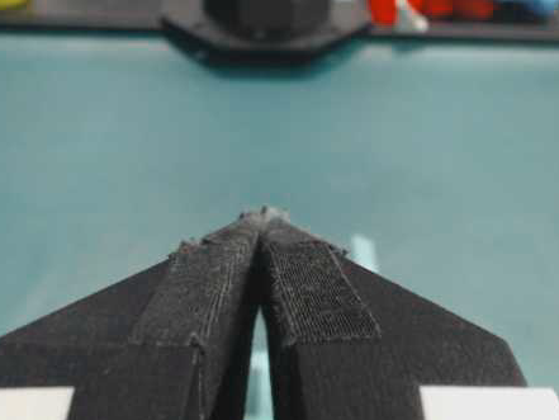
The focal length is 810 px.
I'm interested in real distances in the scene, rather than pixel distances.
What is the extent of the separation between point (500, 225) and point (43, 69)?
401 millimetres

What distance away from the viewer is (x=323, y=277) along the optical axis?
0.284ft

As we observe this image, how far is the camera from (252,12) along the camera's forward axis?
701 millimetres

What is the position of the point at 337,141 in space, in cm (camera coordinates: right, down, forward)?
(4.5, -5.3, 62.4)

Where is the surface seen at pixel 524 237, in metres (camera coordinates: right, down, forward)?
(0.163, 0.019, 0.543)

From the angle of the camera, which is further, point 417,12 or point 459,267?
point 417,12

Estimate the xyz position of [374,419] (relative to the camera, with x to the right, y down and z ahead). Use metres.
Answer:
(0.007, 0.015, 0.060)

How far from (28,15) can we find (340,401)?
2.459 feet

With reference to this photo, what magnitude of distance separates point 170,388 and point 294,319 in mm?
16

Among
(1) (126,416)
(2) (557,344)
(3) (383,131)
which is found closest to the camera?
(1) (126,416)

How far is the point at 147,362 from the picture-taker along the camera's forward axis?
0.219ft

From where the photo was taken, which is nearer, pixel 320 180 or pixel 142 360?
pixel 142 360

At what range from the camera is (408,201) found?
56.9 centimetres

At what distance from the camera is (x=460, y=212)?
0.562 m

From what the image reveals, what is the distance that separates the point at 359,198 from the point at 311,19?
222mm

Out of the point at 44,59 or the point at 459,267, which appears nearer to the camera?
the point at 459,267

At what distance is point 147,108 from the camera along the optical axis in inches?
25.53

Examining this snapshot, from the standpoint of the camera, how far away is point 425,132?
0.637m

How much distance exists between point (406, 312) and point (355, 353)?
12 mm

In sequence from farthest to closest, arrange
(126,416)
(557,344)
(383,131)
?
(383,131)
(557,344)
(126,416)

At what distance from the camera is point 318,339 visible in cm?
7.0

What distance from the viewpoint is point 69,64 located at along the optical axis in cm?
69.8

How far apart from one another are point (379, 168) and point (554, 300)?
0.529 ft
